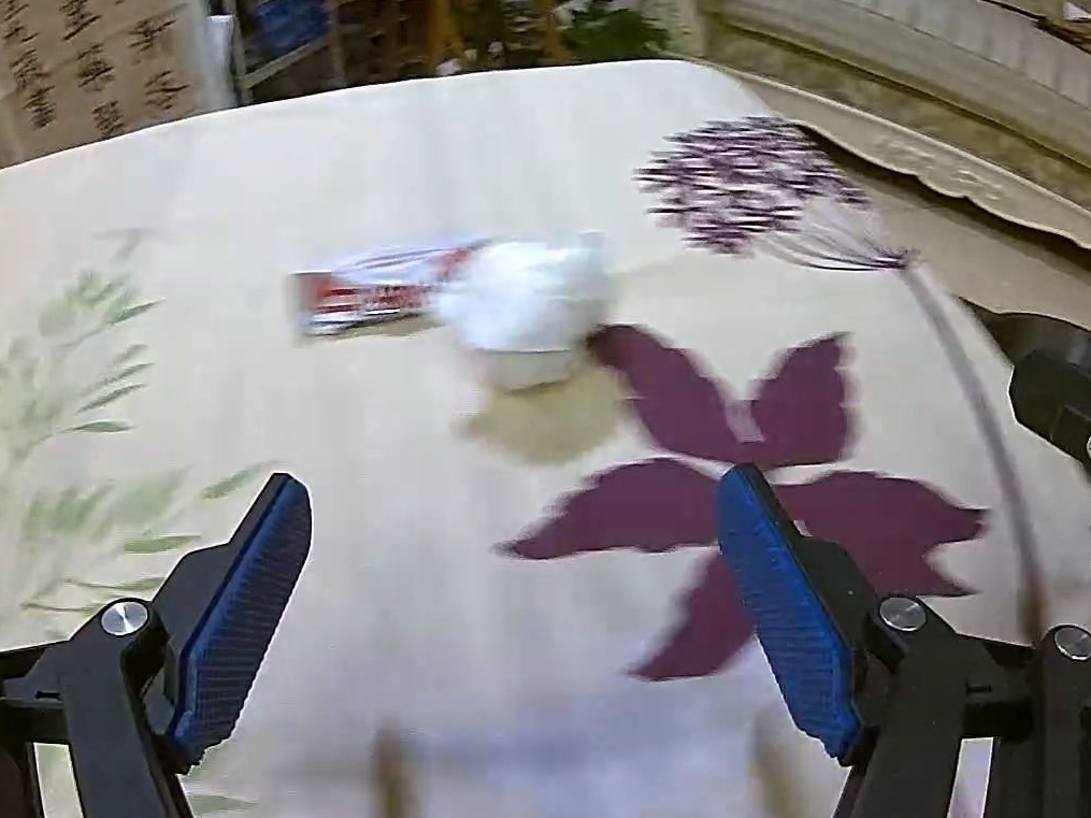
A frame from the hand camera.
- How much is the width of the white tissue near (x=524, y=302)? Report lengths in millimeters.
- around 46 millimeters
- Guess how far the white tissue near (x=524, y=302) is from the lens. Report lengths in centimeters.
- around 17.9 centimeters
